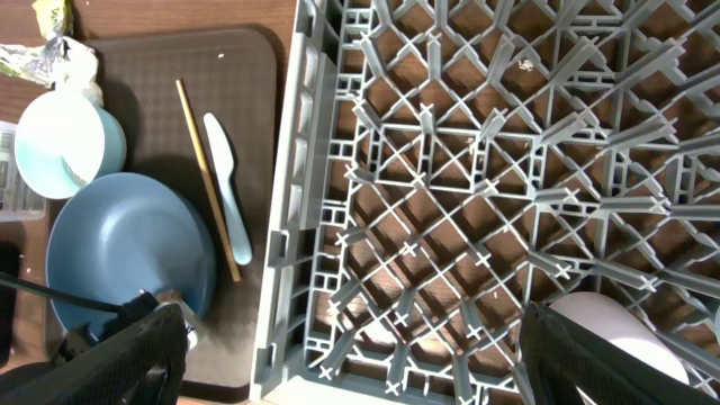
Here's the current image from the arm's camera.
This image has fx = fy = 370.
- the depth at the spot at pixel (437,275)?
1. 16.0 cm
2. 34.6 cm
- 2.
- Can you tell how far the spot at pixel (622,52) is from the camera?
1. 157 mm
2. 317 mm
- 2.
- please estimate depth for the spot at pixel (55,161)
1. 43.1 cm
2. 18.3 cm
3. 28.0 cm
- 1.
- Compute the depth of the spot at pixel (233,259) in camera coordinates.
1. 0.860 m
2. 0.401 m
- 2.
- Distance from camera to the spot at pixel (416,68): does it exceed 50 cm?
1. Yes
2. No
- 2.
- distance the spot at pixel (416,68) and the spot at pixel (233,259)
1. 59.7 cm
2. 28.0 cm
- 2.
